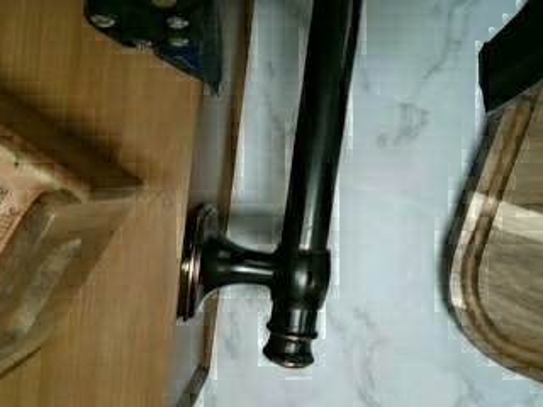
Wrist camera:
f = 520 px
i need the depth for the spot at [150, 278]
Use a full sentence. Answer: The distance between the camera and the spot at [150, 278] comes out to 193 millimetres.
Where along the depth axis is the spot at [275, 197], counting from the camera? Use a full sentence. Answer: The spot at [275, 197] lies at roughly 313 millimetres from the camera.
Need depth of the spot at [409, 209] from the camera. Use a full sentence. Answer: The image puts the spot at [409, 209] at a depth of 309 millimetres.
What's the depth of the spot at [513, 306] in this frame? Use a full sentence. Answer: Measured from the camera, the spot at [513, 306] is 297 millimetres away.
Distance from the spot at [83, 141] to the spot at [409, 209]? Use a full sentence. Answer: As the crow flies, the spot at [409, 209] to the spot at [83, 141] is 193 millimetres.
